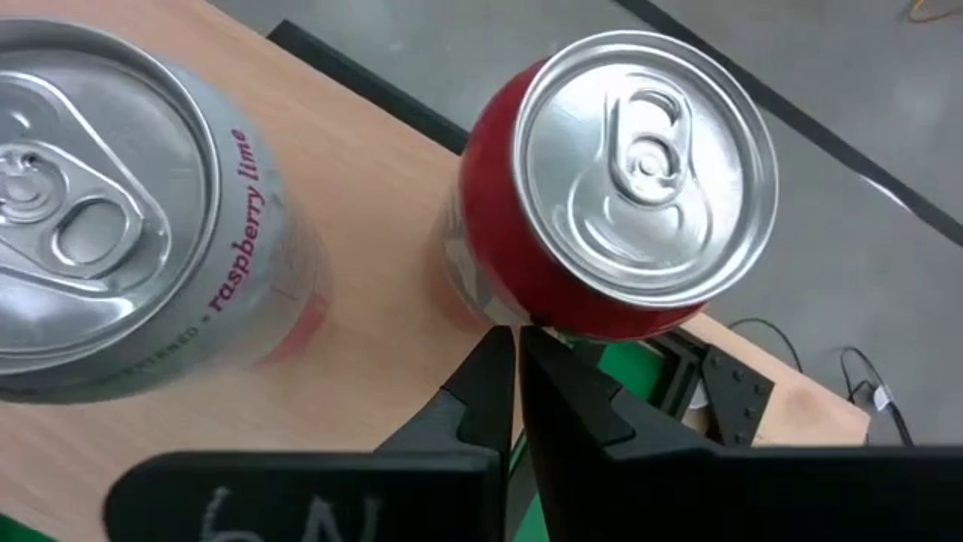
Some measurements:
### What would you say the width of the red Coca-Cola can is?
Best guess: 0.061 m.

### How far away from the viewer does the red Coca-Cola can sit?
It's roughly 0.083 m from the lens.

